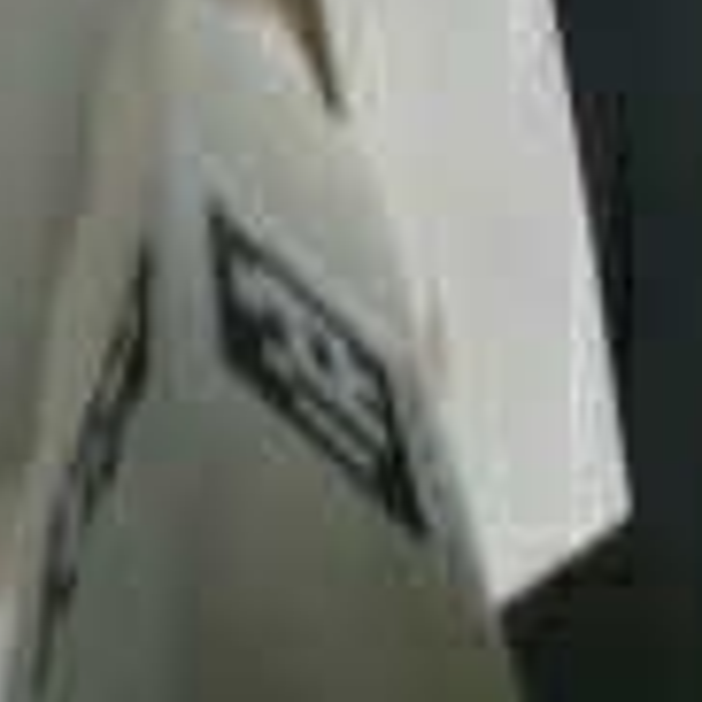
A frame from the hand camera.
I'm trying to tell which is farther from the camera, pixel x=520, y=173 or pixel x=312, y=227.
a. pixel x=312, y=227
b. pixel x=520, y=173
b.
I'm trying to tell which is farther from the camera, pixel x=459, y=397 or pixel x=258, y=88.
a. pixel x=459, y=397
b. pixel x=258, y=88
a.
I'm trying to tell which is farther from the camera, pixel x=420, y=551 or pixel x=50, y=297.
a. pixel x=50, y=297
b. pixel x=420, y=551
a.
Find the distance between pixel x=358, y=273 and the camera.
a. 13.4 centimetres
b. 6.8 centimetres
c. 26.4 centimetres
a.
